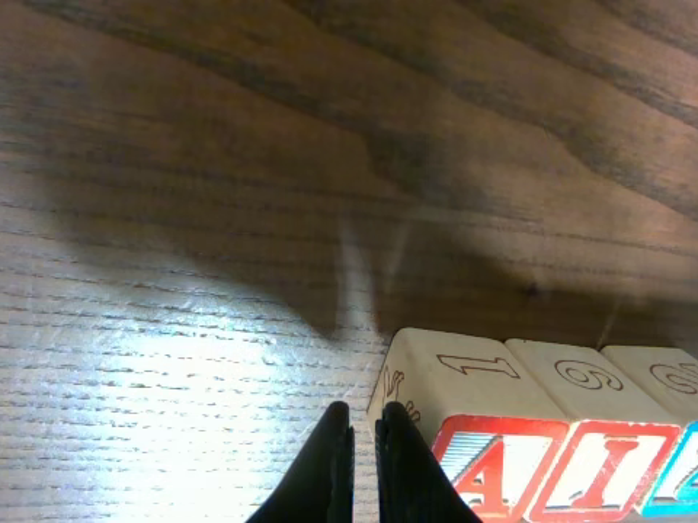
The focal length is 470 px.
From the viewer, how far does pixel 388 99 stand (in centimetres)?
8.9

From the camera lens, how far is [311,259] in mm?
99

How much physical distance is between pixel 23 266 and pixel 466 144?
3.45 inches

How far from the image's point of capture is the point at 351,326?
108mm

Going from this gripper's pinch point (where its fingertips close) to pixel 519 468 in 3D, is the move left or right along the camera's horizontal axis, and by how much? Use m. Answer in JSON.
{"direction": "right", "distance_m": 0.033}

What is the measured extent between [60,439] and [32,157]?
62 millimetres

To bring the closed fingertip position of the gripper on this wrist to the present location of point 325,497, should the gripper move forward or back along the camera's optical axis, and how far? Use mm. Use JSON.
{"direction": "back", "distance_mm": 31}

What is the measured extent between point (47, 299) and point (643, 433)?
0.409 ft

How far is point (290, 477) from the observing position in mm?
67

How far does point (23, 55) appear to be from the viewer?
0.245 ft

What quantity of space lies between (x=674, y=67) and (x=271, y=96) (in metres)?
0.085

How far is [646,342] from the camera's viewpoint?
0.431 ft

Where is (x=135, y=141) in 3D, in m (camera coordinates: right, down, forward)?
(-0.037, -0.021, 0.083)

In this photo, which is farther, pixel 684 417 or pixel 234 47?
pixel 684 417

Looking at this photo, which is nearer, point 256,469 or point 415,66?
point 415,66

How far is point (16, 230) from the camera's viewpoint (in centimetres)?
8.5

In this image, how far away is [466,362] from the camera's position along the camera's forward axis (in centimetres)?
10.3

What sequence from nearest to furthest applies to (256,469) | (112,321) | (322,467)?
(322,467) < (112,321) < (256,469)

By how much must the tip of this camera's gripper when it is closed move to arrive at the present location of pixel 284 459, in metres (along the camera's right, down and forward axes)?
(-0.018, 0.017, 0.025)

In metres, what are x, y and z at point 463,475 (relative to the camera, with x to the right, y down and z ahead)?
(0.022, 0.042, 0.092)

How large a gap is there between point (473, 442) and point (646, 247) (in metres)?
0.070

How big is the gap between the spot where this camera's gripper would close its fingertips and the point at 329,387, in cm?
2.0

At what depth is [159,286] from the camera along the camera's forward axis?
0.095 metres

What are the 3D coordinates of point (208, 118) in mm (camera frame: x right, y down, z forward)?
(-25, -25, 84)

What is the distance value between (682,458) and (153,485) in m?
0.125

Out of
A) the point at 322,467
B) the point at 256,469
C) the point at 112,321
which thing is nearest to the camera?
the point at 322,467
